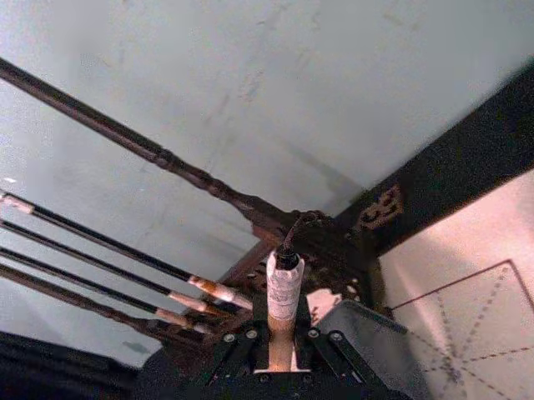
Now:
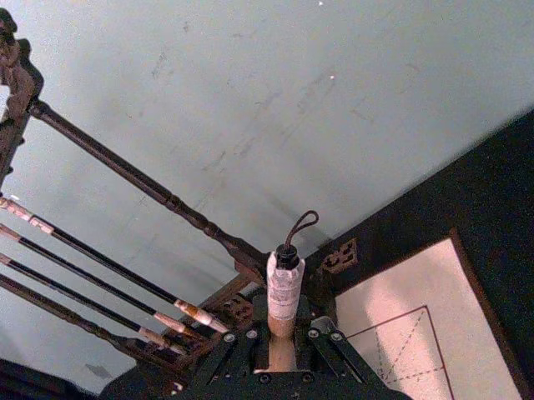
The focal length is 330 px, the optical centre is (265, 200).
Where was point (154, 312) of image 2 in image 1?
[169, 291]
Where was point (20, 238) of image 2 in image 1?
[2, 222]
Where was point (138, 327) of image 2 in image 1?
[155, 308]
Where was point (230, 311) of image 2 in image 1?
[255, 283]
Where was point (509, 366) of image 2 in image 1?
out of view
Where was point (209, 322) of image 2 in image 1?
[231, 298]
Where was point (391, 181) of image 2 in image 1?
[440, 108]
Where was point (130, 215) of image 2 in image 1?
[134, 186]
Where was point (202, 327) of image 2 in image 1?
[225, 303]
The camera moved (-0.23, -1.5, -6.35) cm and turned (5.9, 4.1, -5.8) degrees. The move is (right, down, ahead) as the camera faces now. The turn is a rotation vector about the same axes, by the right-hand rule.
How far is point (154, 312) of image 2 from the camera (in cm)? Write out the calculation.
Same point in image 1: (169, 291)
Lens distortion: small
Without the rotation = (169, 291) rotated by (-5.9, -4.1, 5.8) degrees = (128, 319)
Disparity in x = 128 − 154 = -26 px
Pixels from centre = 128 − 265 = -137 px
Depth = (focal length × move right − pixels from centre × move ahead) / disparity = (330 × (-0.23) − (-137) × (-6.35)) / (-26) = (-75.9 − 869.95) / (-26) = -945.85 / (-26) = 36.4 cm
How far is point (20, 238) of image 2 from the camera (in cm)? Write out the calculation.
Same point in image 1: (2, 222)
Lens distortion: small
Without the rotation = (2, 222) rotated by (-5.9, -4.1, 5.8) degrees = (-44, 229)
Disparity in x = -44 − 20 = -64 px
Pixels from centre = -44 − 265 = -309 px
Depth = (focal length × move right − pixels from centre × move ahead) / disparity = (330 × (-0.23) − (-309) × (-6.35)) / (-64) = (-75.9 − 1962.15) / (-64) = -2038.05 / (-64) = 31.8 cm
